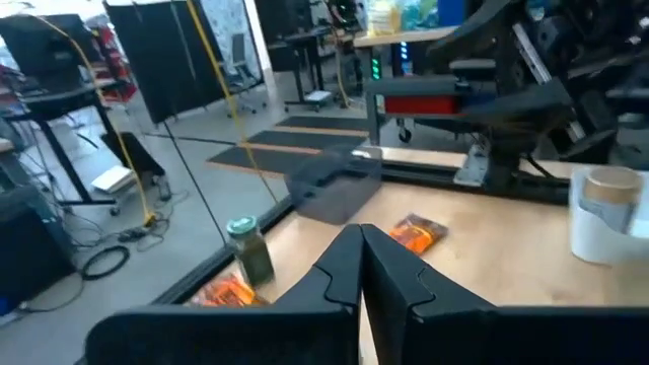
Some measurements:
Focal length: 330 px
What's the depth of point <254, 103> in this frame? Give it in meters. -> 5.54 meters
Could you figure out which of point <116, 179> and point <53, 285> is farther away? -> point <116, 179>
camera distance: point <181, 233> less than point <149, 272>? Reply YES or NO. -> NO
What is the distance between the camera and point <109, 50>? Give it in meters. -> 2.69 meters
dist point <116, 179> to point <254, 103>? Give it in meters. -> 2.99 meters
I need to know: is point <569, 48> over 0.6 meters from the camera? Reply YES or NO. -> NO
